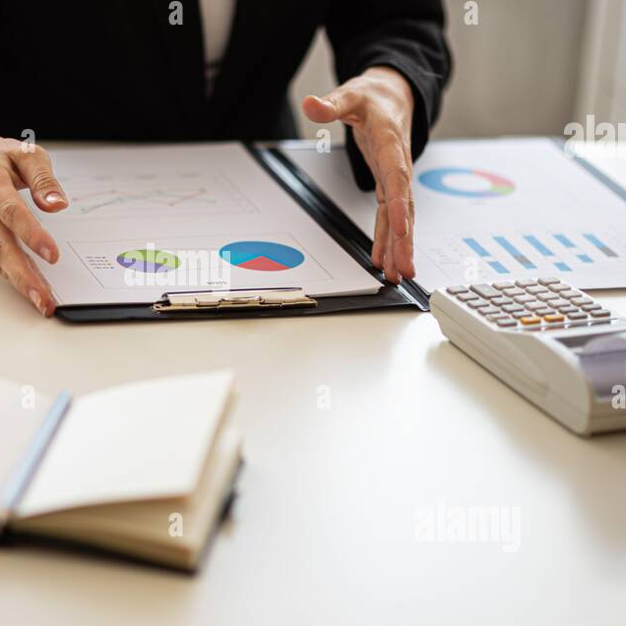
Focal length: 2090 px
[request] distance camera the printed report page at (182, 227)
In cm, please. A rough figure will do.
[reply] It's 140 cm away.
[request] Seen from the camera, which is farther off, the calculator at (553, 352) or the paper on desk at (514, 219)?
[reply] The paper on desk is deeper.
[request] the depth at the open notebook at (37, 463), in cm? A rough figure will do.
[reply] Looks like 108 cm.
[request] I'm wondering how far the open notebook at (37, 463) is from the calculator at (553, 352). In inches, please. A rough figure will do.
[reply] They're about 12 in apart.
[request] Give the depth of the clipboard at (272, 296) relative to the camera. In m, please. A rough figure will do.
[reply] The camera is 1.30 m from the clipboard at (272, 296).
